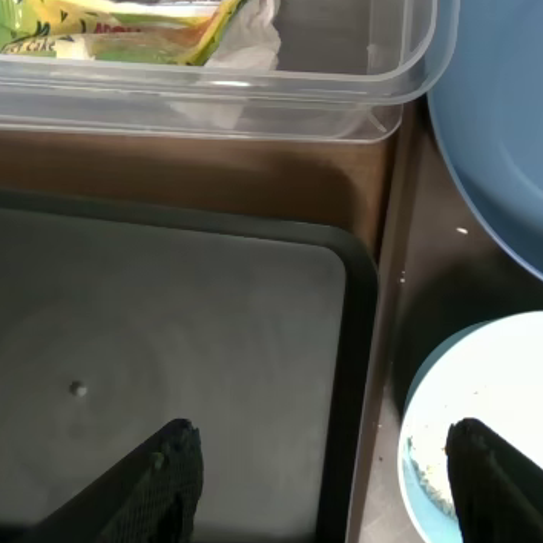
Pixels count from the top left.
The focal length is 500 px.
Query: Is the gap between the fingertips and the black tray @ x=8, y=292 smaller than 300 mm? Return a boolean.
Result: true
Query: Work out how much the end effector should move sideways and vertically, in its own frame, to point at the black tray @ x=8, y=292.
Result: left by 150 mm / down by 42 mm
